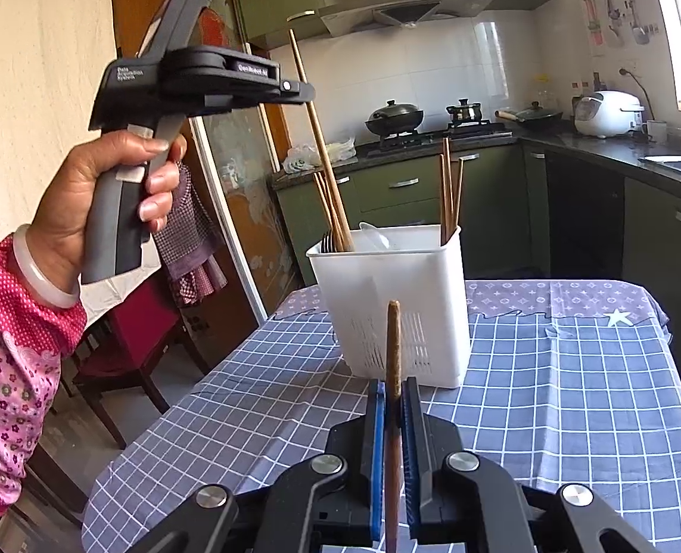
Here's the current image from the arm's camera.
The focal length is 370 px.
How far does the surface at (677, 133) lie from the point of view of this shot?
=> 935 mm
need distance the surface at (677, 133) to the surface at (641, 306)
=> 1289 mm
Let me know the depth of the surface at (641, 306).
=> 364 mm
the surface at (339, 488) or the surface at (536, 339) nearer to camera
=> The surface at (339, 488)
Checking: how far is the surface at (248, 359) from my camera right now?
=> 526 mm
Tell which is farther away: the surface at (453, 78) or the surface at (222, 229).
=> The surface at (453, 78)
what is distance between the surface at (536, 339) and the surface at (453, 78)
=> 2133 mm
